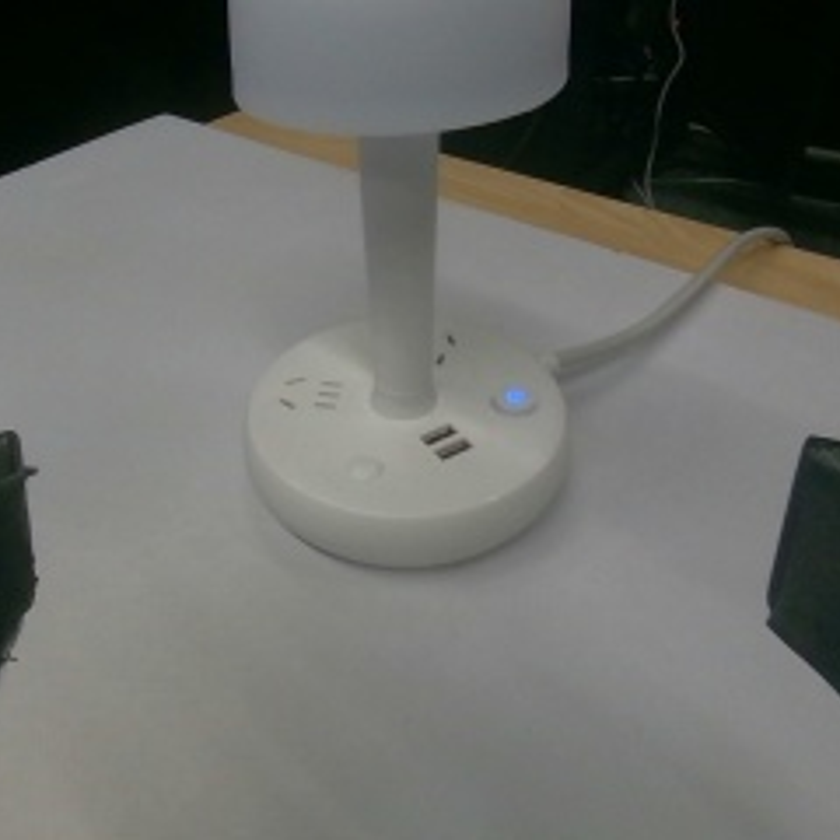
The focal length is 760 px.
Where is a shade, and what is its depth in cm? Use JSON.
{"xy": [379, 68], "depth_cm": 16.9}
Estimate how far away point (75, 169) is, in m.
0.548
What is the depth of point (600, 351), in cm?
32.3
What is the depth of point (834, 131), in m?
1.505
